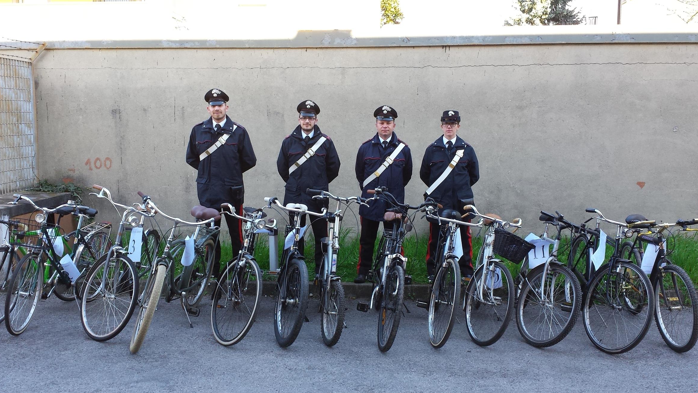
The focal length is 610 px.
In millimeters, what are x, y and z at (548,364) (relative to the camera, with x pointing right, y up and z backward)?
(1462, -1231, -4527)

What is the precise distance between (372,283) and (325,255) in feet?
5.04

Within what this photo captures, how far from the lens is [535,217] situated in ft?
25.5

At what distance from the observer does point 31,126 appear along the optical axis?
776 cm

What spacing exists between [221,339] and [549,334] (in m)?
2.62

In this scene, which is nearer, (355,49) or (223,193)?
(223,193)

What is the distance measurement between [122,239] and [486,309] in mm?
3275

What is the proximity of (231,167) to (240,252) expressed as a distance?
1.49 meters

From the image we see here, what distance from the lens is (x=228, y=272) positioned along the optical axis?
16.3ft

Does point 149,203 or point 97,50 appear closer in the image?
point 149,203

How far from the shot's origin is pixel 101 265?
4.77 meters

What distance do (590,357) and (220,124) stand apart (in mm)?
3956

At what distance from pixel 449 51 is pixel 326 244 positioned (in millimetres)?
3723

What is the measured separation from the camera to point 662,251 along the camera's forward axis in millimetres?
4869

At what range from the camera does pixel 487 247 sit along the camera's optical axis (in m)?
4.89

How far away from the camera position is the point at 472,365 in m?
4.50

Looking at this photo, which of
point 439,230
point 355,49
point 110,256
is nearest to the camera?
point 110,256

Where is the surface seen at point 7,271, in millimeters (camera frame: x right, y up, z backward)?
(-2795, -609, -4989)

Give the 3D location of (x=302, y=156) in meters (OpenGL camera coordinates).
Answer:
(-0.46, 0.40, -6.07)

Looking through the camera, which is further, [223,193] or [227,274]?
[223,193]

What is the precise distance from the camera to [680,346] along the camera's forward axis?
4721mm

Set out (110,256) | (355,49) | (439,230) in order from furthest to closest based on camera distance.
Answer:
1. (355,49)
2. (439,230)
3. (110,256)

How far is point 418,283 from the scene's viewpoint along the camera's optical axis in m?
6.29
